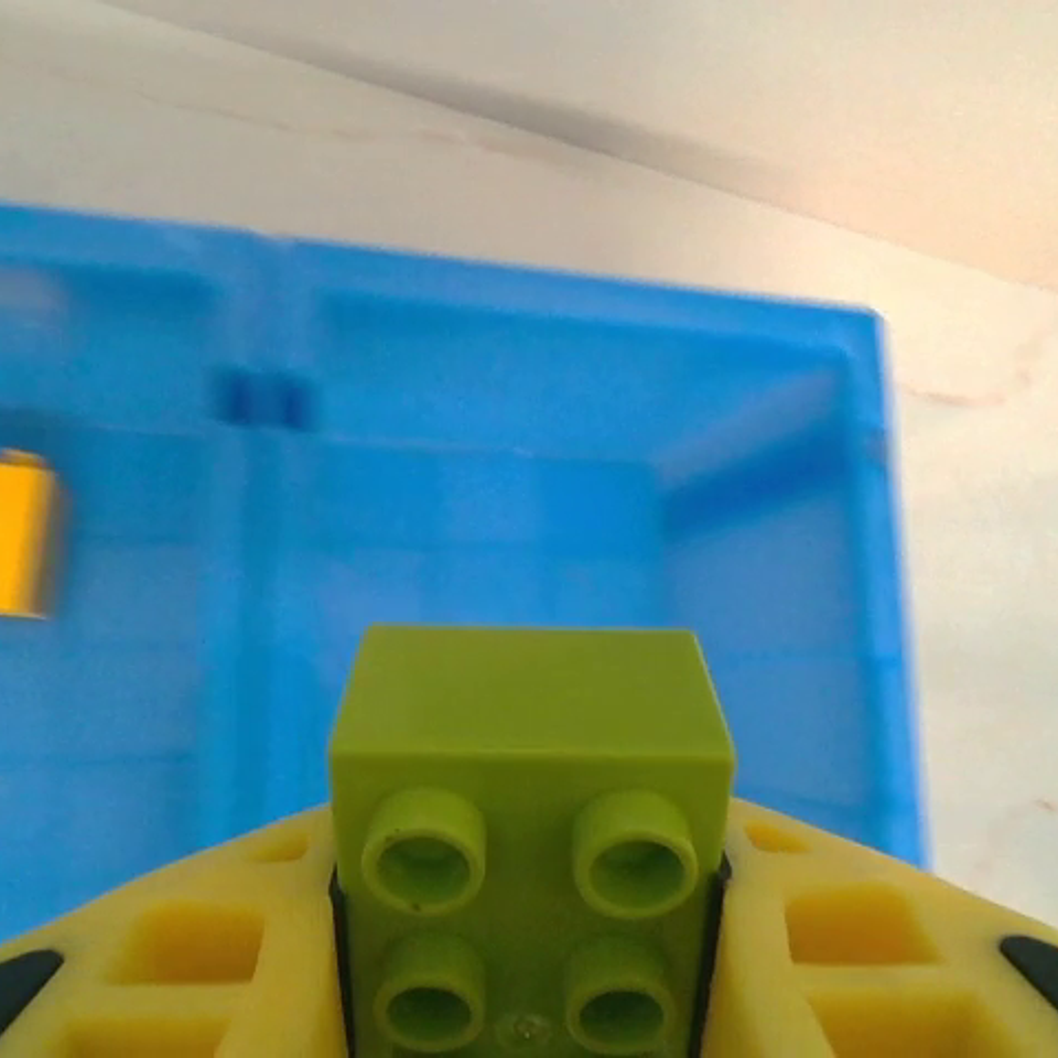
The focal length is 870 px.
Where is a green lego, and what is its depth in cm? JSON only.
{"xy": [530, 781], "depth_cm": 6.6}
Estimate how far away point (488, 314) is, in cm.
19.7
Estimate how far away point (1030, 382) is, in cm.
38.6
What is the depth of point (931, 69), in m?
0.28
